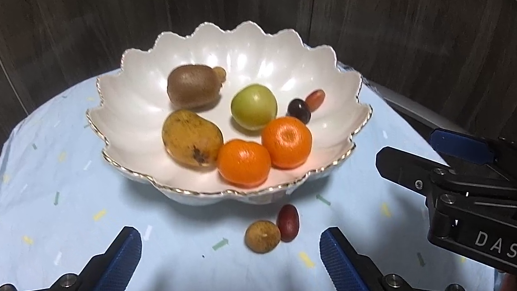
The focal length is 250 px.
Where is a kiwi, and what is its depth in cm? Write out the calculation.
Location: (192, 87)
Edge pixels: (167, 85), (220, 91)
Apparent span = √((220 − 167)² + (91 − 85)²) = 53 px
True span ≈ 6.0 cm
Distance = focal length × true span / apparent span = 250 × 6.0 / 53 = 28.3 cm
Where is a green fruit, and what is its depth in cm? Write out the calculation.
Location: (253, 107)
Edge pixels: (236, 123), (271, 91)
Apparent span = √((271 − 236)² + (123 − 91)²) = 47 px
True span ≈ 4.8 cm
Distance = focal length × true span / apparent span = 250 × 4.8 / 47 = 25.5 cm
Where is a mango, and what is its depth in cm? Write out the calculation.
Location: (191, 138)
Edge pixels: (179, 164), (203, 118)
Apparent span = √((203 − 179)² + (164 − 118)²) = 52 px
True span ≈ 4.8 cm
Distance = focal length × true span / apparent span = 250 × 4.8 / 52 = 23.1 cm
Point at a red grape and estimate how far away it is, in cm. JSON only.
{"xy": [315, 99], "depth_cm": 26.8}
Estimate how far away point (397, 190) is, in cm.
21.6
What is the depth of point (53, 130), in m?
0.288
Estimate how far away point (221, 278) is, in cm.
17.8
